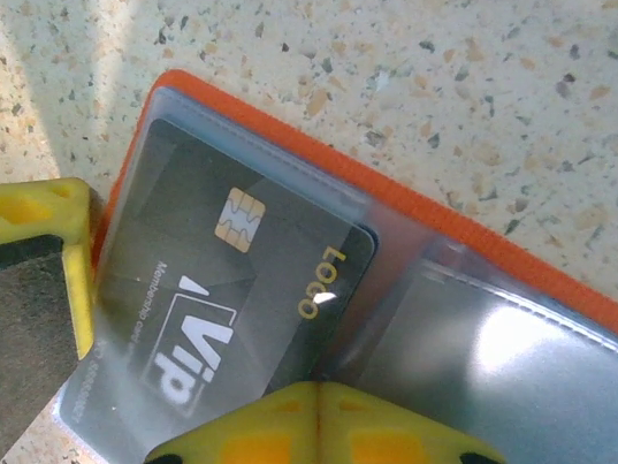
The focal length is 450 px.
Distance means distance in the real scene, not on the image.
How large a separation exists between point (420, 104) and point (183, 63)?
54 mm

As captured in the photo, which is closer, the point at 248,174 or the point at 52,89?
the point at 248,174

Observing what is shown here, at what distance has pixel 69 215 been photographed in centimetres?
9.2

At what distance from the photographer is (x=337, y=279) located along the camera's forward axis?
88 mm

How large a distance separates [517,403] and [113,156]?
0.105 metres

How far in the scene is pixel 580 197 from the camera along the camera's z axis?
7.6 centimetres

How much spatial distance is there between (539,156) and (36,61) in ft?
0.403

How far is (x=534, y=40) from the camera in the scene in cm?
7.6

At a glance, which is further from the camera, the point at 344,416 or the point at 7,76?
the point at 7,76

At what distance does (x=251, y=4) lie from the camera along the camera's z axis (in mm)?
94

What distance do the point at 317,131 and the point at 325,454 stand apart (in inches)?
2.34

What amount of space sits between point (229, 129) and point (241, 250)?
2.5cm

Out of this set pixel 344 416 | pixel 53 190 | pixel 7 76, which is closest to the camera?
pixel 344 416

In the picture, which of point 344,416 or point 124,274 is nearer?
point 344,416

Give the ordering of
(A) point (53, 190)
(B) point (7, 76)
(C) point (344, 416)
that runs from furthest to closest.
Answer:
1. (B) point (7, 76)
2. (A) point (53, 190)
3. (C) point (344, 416)

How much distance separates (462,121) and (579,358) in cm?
4.6

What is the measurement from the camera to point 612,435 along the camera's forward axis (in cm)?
7.6

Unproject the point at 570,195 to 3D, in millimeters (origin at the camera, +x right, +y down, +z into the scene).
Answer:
(45, -6, 77)

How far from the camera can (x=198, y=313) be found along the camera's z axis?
0.326 ft

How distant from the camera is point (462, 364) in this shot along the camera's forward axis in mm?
84

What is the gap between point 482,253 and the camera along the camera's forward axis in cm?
8.2

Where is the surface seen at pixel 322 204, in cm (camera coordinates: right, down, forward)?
(0.3, -0.5, 8.8)

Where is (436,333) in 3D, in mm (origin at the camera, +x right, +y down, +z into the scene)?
(24, 19, 85)
